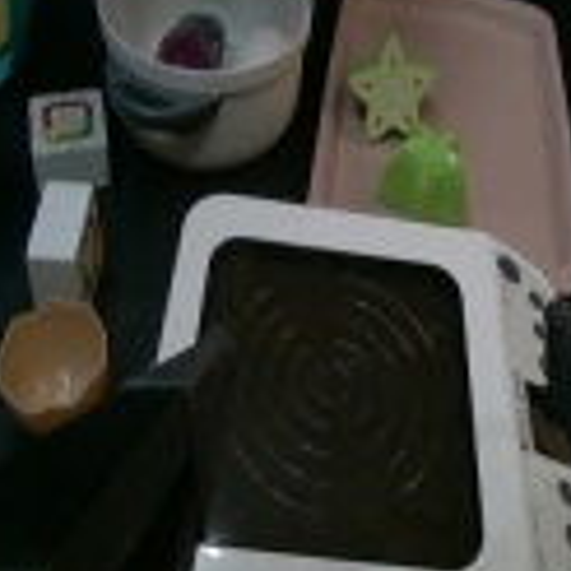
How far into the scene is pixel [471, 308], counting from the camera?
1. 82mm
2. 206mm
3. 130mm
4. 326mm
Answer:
4
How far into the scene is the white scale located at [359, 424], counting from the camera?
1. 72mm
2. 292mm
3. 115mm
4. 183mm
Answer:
2
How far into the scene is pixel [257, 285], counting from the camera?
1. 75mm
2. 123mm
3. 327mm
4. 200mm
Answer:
3
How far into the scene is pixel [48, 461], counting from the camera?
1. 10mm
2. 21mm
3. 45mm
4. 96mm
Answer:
4
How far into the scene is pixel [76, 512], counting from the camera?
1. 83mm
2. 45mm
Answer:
1
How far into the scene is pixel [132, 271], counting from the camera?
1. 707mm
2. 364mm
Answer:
2
